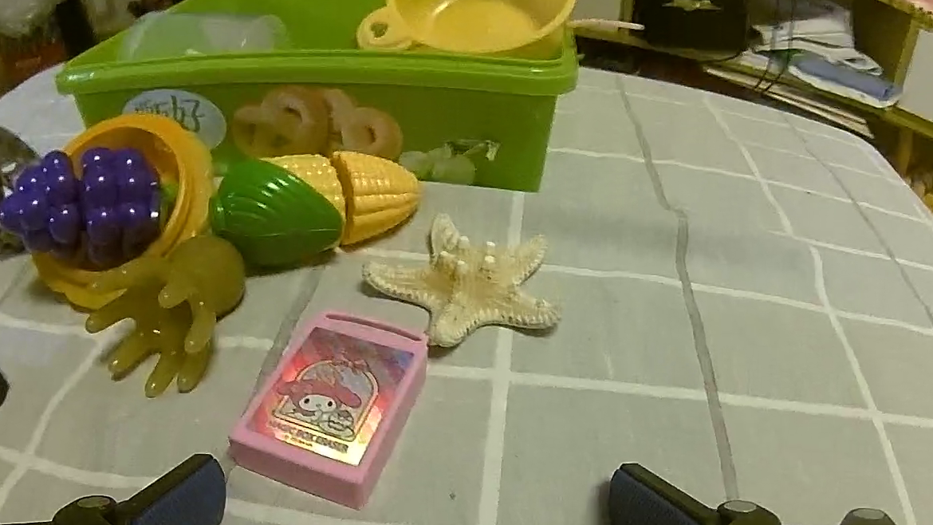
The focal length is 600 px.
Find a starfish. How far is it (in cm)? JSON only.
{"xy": [471, 281], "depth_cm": 19.6}
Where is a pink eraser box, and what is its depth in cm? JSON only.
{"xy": [336, 408], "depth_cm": 15.3}
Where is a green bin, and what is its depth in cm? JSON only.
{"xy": [312, 113], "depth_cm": 23.7}
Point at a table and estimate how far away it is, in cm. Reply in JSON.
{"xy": [742, 353], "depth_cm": 18.8}
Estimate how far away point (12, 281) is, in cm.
22.0
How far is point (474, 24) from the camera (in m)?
0.243
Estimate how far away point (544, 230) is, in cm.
23.1
